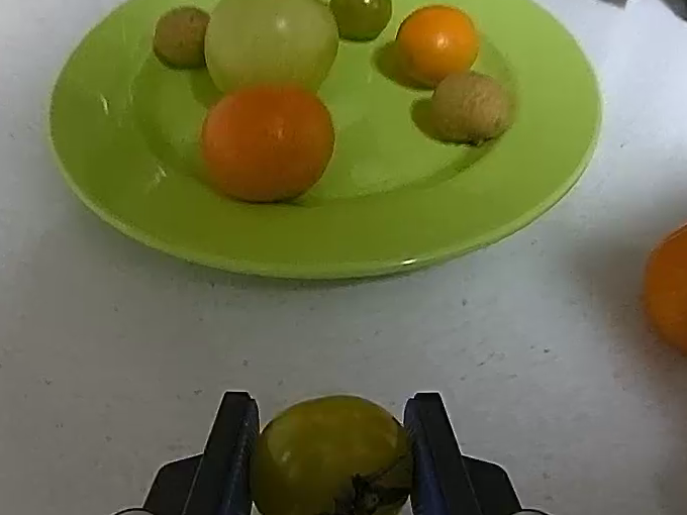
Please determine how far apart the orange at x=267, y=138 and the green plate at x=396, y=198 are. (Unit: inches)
~1.9in.
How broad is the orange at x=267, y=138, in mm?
~41mm.
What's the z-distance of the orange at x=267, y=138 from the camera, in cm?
~18.2cm.
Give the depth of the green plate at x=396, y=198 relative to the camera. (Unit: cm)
~20.0cm.
